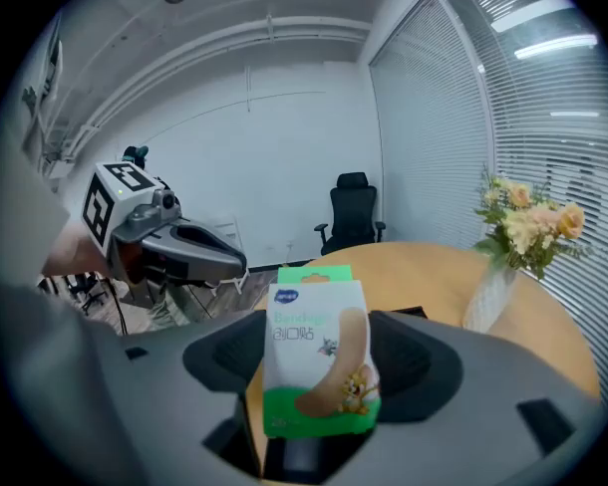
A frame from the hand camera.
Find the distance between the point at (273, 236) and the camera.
178.1 cm.
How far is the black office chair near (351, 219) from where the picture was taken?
154.7 cm.
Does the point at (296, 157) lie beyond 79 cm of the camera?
Yes.
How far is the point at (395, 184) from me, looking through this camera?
115.6 cm.
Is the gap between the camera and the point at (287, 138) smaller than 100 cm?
No.
